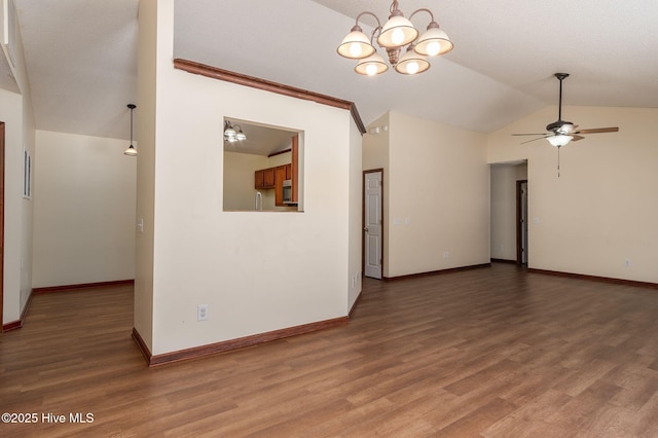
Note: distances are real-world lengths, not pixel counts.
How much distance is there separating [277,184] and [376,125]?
7.60 ft

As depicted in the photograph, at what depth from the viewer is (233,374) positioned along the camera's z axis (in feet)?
9.02

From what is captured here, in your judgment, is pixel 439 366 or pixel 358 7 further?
pixel 358 7

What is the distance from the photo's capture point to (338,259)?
4031 mm

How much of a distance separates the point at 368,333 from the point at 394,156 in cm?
389

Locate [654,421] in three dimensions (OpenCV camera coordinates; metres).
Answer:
(1.96, 1.22, 2.17)

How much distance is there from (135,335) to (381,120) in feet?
17.3

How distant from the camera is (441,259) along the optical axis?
24.7 feet

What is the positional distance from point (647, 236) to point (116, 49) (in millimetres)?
8499

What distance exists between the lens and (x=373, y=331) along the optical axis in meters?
3.80

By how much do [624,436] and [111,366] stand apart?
3506mm

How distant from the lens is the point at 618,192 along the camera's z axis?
6625 millimetres

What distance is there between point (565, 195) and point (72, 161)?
898cm

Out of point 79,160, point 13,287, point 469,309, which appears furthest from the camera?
point 79,160

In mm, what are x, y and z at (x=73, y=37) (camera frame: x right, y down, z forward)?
(-2477, -1759, 3490)

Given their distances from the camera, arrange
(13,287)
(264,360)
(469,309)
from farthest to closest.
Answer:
(469,309), (13,287), (264,360)

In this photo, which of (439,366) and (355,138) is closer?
(439,366)

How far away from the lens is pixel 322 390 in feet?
8.30

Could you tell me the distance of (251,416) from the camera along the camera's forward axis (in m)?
2.19

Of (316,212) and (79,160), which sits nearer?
(316,212)

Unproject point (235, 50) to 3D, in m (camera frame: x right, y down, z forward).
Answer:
(-1.09, -1.97, 4.23)

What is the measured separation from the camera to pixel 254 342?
336cm

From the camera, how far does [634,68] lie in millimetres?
4414
